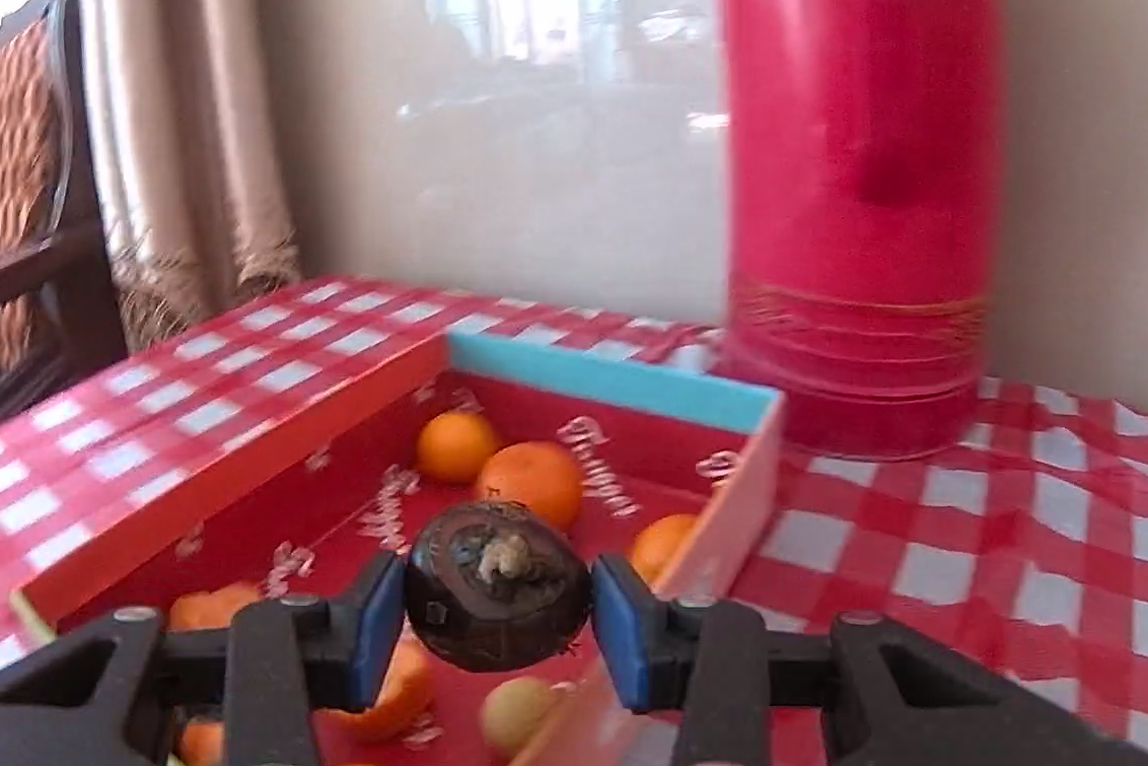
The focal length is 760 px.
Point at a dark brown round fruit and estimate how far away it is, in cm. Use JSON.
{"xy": [499, 600], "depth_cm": 11.6}
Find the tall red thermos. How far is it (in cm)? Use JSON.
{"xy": [857, 158], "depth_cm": 27.2}
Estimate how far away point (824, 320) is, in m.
0.32
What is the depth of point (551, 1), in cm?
50.0
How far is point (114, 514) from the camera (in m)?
0.34
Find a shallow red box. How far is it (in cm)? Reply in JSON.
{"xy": [233, 468], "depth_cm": 27.2}
